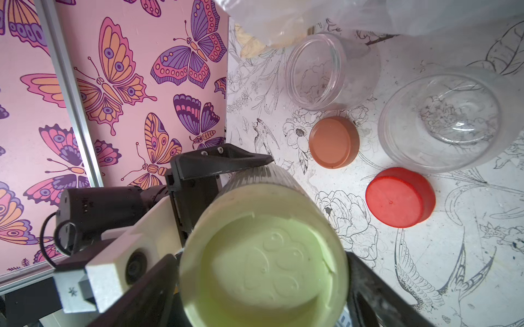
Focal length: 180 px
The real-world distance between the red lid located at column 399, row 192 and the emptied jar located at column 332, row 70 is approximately 16.2 centimetres.
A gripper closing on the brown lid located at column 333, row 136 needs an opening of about 8.2 centimetres.
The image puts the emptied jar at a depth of 19.8 centimetres.
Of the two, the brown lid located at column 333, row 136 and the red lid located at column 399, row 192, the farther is the brown lid.
